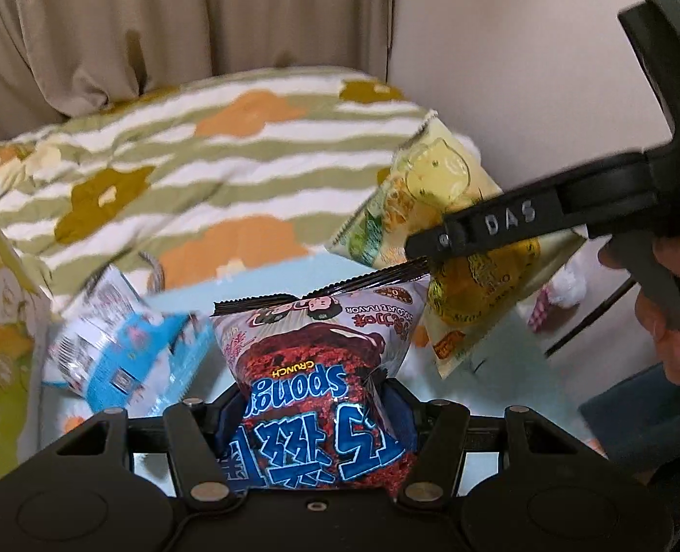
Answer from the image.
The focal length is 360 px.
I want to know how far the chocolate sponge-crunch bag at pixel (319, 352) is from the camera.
roughly 11.9 cm

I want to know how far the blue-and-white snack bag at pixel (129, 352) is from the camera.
roughly 18.9 cm

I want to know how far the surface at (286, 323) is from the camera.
roughly 13.1 cm

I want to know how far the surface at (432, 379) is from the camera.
roughly 26.0 cm

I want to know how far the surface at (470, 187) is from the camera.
roughly 18.5 cm

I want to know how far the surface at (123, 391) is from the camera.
roughly 18.1 cm

